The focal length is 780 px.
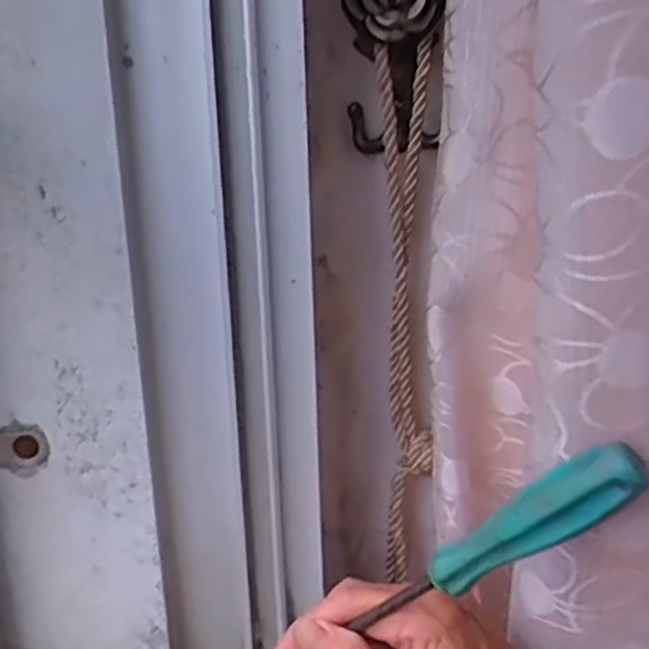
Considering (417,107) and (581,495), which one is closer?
(581,495)

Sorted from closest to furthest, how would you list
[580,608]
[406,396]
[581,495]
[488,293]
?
[581,495], [580,608], [488,293], [406,396]

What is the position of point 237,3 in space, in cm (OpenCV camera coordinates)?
(-3.8, -14.0, 33.4)

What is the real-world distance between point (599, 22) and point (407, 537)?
33.3 centimetres

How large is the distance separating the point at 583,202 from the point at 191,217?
18.0 centimetres

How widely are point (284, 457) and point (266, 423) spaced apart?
0.067 ft

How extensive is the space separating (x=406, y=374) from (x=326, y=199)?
0.112 meters

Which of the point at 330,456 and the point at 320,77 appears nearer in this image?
the point at 320,77

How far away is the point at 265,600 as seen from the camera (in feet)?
1.407

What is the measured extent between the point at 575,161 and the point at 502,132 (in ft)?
0.373

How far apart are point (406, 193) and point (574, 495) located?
194 mm

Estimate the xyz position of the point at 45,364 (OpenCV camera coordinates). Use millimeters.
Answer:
(-149, 21, 408)

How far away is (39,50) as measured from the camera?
36.2 centimetres

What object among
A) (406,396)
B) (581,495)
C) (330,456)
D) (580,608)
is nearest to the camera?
(581,495)

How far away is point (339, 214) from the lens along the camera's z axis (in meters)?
0.445

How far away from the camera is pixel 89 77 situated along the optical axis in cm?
36.2

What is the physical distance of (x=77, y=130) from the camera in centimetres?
37.1

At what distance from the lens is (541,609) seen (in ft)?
1.208

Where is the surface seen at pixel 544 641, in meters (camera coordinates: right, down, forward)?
(0.105, 0.152, 0.379)

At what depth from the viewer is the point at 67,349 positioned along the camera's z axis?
407 mm

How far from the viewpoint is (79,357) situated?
408 millimetres

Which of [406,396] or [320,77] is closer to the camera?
[320,77]

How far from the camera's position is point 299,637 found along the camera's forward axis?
14.01 inches
